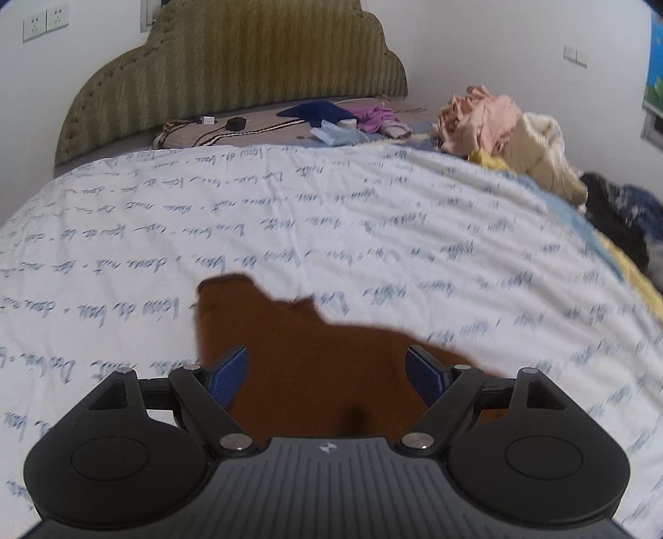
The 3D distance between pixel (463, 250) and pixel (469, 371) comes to 0.31 metres.
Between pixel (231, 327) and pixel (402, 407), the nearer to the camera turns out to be pixel (402, 407).
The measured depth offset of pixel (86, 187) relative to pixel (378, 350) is 0.16 metres.
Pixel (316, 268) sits 0.33 metres from the camera.
